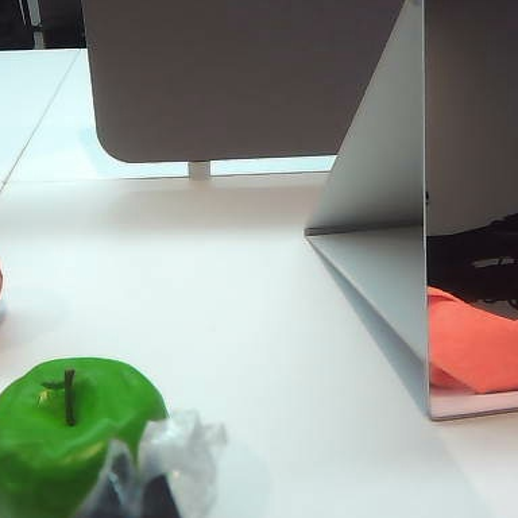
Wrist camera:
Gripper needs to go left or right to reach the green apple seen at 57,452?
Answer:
left
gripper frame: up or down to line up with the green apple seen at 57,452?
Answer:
down
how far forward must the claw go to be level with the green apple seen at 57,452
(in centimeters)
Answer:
9.2 centimeters
